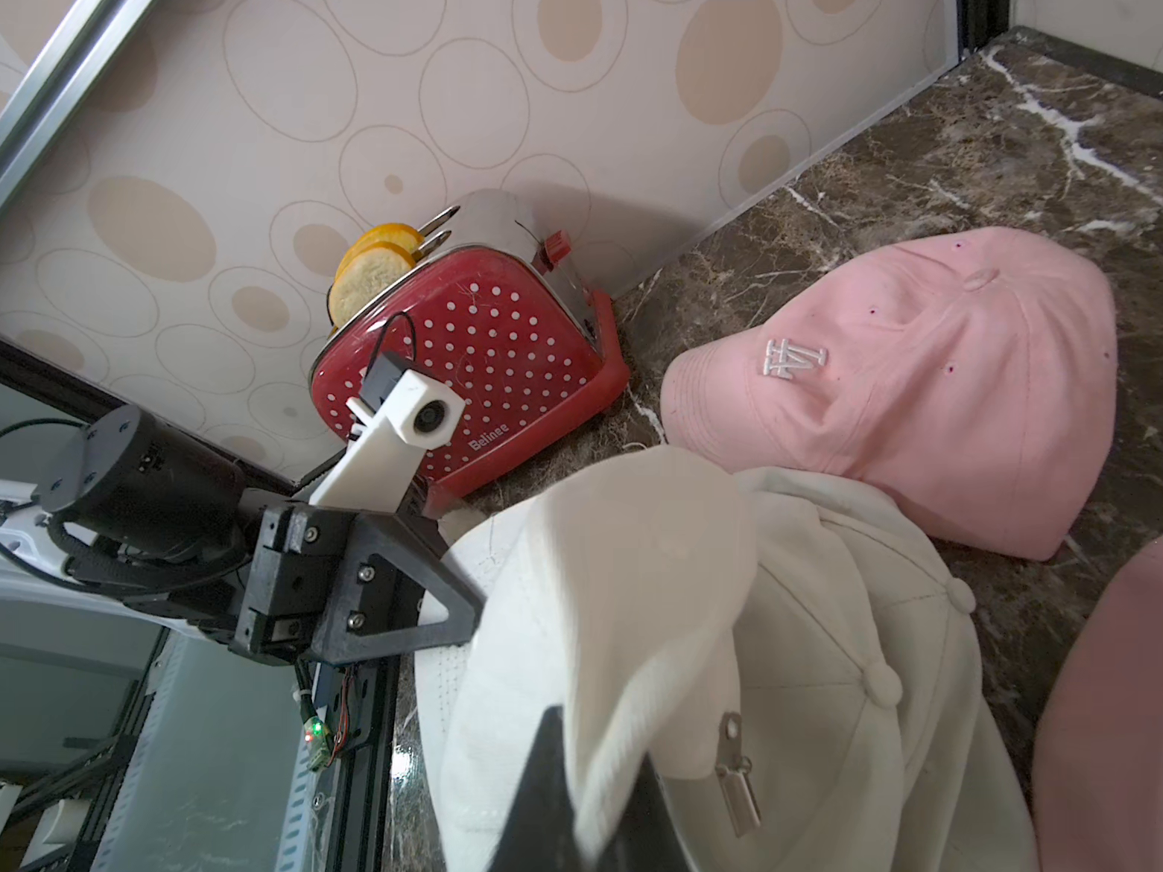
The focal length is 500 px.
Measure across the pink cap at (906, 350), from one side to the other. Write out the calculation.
Real size ~ 15.2 cm
Edges: (865, 481), (943, 235)
Size in the image = sqrt((943 - 865)**2 + (481 - 235)**2) = 258 px
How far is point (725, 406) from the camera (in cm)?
35.2
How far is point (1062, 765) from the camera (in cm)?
20.0
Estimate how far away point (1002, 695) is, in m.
0.241
